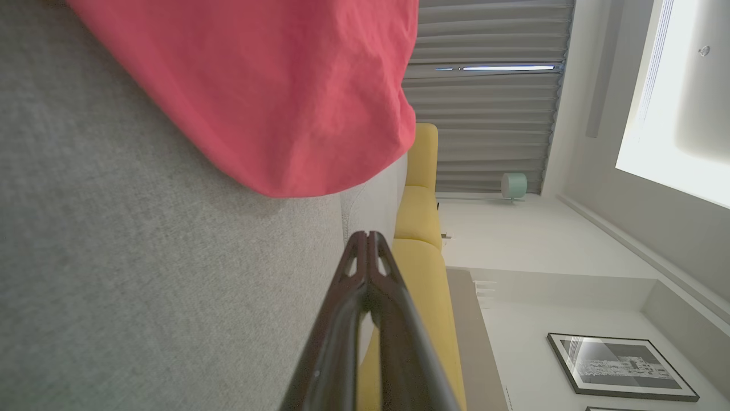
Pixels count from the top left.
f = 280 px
Measured from the camera, the surface at x=470, y=288 is 1.8 m away.
Depth-wise, the surface at x=583, y=29 exceeds the surface at x=477, y=246 by 0.5 m.
By my estimate, the surface at x=447, y=201 is 3.4 m from the camera.
Looking through the camera, the surface at x=157, y=293 is about 0.1 m away.
